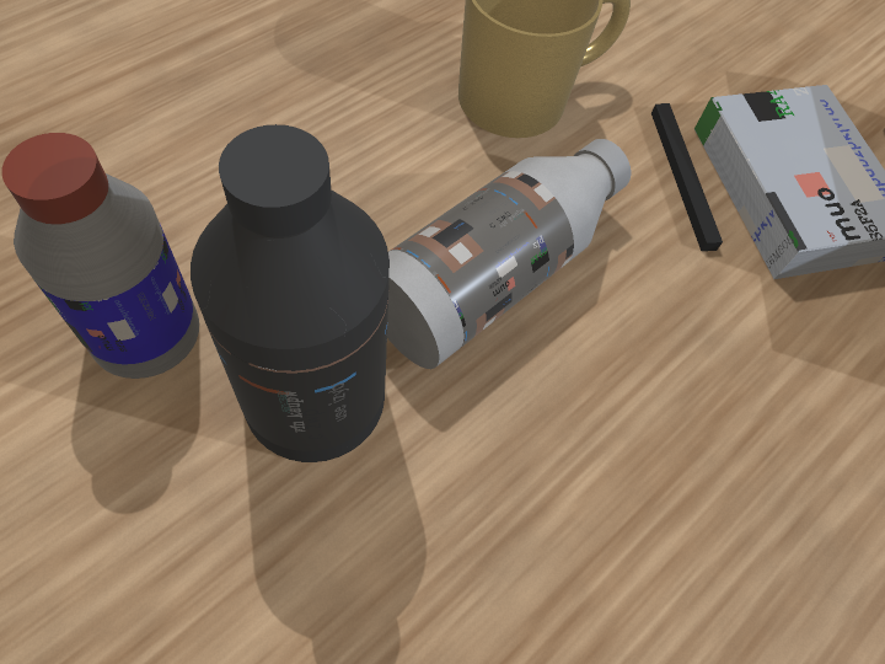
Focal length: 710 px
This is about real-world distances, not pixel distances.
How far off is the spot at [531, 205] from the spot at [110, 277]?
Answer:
18.0 cm
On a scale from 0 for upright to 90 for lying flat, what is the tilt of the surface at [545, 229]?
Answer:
53 deg
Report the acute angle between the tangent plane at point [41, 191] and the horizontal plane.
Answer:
0 deg
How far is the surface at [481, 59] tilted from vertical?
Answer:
2 deg
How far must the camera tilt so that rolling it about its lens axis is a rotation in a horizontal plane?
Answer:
29 deg
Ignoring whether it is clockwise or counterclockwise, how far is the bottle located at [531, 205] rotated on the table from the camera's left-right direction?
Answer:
43 deg
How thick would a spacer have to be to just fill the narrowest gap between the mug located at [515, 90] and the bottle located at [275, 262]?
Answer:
15.9 cm
